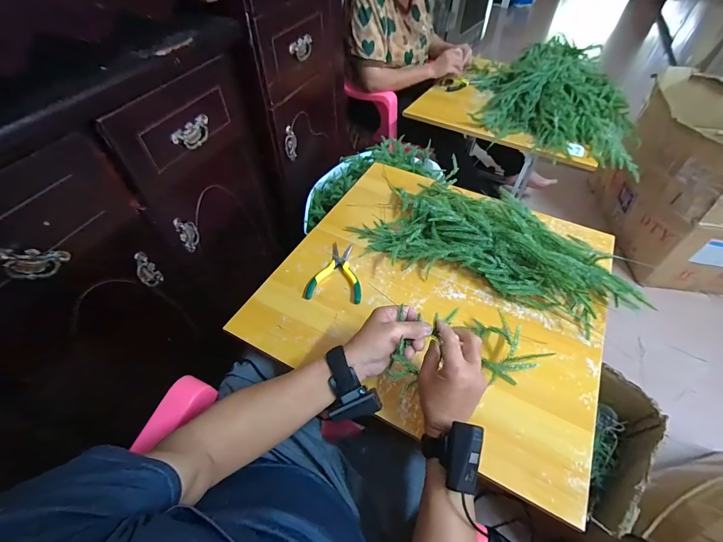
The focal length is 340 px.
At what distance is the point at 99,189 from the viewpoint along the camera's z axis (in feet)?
1.720

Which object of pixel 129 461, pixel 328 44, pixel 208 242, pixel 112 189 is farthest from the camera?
pixel 328 44

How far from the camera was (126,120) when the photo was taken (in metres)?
0.503

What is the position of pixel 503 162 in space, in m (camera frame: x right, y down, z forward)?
(0.615, -0.469, 1.450)

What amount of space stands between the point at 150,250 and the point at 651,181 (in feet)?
4.943

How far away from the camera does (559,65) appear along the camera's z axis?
996 millimetres

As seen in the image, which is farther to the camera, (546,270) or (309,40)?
(309,40)

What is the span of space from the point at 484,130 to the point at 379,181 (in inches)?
15.47

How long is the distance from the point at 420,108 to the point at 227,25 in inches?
26.45

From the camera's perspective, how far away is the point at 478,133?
102.0 cm

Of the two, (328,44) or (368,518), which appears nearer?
(368,518)

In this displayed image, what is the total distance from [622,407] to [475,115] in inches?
34.11

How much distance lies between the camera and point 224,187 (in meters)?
0.759

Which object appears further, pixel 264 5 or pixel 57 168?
pixel 264 5

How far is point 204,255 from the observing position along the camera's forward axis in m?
0.771

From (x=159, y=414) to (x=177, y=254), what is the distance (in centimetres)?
33.0

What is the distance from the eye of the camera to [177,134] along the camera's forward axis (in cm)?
59.3

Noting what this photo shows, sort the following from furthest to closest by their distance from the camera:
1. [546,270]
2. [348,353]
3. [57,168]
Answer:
1. [546,270]
2. [57,168]
3. [348,353]

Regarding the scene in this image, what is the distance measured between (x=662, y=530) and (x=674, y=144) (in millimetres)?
1067

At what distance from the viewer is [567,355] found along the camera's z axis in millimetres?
567

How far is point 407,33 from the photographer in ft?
3.674

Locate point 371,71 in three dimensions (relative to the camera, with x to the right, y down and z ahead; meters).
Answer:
(0.034, -0.650, 1.093)

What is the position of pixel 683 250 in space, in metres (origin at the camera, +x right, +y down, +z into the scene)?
(1.058, -0.068, 1.102)
